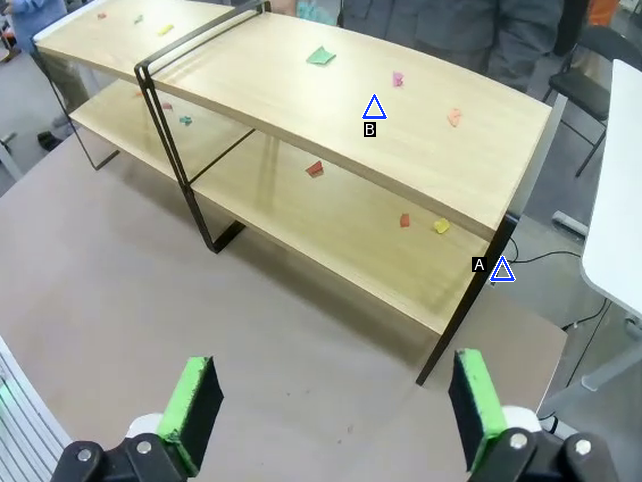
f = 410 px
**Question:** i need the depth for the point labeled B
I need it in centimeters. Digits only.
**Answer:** 35.2

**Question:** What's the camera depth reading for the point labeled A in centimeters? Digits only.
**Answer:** 169.5

